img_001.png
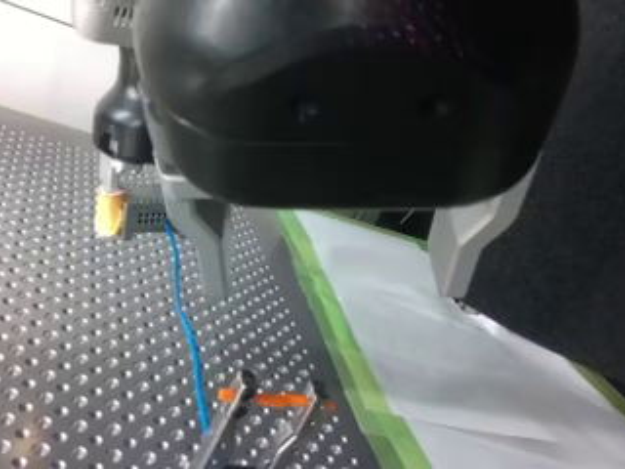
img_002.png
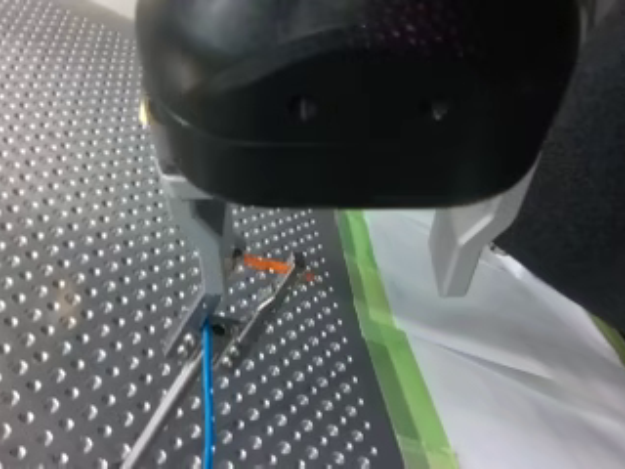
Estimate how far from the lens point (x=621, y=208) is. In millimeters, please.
787
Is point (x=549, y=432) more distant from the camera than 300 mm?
yep
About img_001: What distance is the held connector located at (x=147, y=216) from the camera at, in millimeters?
368
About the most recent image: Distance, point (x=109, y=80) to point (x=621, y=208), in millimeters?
645
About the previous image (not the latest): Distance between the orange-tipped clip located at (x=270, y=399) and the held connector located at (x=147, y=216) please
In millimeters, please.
219
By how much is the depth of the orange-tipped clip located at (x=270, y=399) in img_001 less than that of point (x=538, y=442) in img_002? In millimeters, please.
334
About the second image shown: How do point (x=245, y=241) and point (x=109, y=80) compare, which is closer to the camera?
point (x=245, y=241)
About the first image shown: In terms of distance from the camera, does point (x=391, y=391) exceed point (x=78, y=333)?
yep
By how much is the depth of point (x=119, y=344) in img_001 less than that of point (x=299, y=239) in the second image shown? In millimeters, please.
144
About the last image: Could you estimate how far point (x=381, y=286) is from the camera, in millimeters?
574
